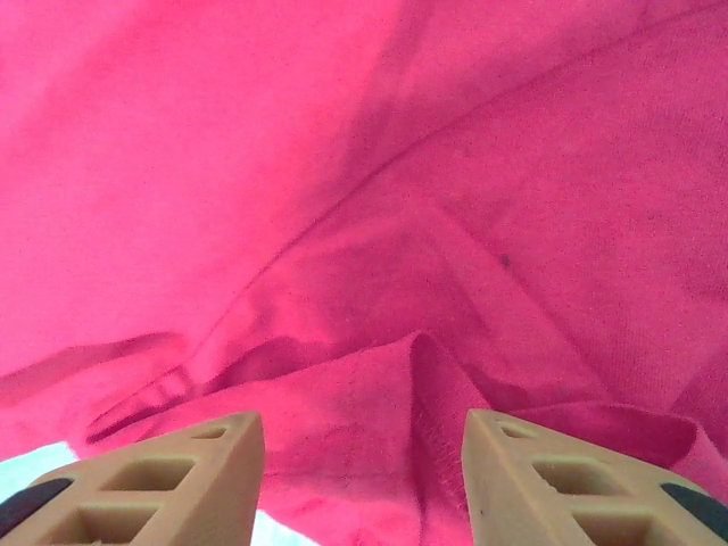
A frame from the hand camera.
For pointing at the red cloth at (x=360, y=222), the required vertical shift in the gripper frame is up.
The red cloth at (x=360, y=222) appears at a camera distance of 12 cm.
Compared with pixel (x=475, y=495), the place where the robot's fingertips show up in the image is higher.
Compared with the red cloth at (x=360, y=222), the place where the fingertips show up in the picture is lower.
